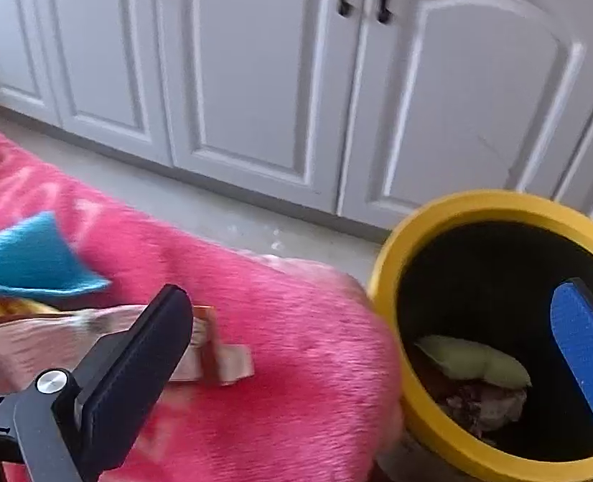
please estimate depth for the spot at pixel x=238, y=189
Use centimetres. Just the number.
101.6
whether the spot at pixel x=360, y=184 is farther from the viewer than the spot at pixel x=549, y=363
yes
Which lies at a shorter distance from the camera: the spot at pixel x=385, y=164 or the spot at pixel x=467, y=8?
spot at pixel x=467, y=8
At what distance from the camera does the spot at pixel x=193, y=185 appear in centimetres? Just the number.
107.1
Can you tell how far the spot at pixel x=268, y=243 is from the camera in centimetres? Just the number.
99.2
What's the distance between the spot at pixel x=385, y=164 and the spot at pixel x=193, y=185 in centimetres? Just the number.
51.0
